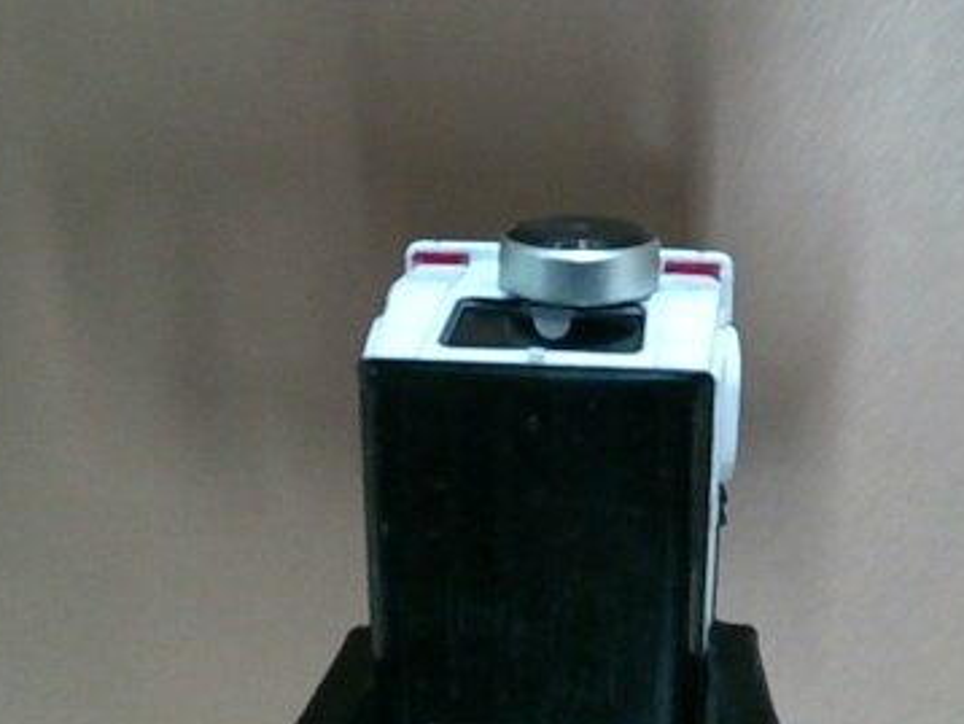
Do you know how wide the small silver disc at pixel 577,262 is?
~2.0 centimetres.
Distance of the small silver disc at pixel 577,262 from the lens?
~12.6 centimetres.
